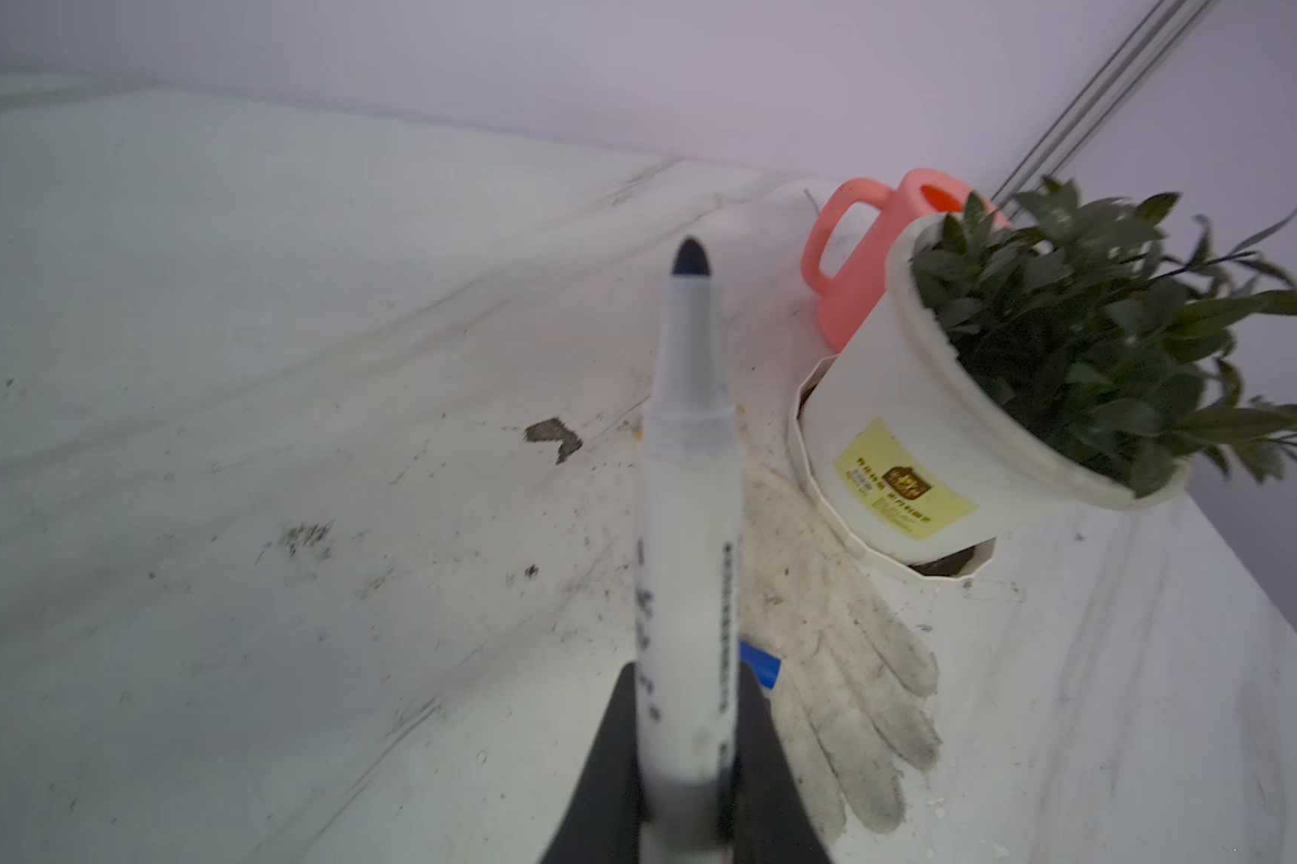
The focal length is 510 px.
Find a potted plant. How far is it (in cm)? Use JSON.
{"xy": [1036, 381], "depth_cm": 22.1}
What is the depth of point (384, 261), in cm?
31.7
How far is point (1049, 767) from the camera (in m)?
0.288
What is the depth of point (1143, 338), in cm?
18.8
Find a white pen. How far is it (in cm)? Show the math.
Location: (691, 456)
Edges: (638, 550), (740, 552)
Size in pixels = √((740 - 638)² + (552 - 550)²) = 102 px
Physical size ≈ 1.2 cm
Depth = focal length · physical size / size in pixels = 510 · 1.2 / 102 = 6.0 cm
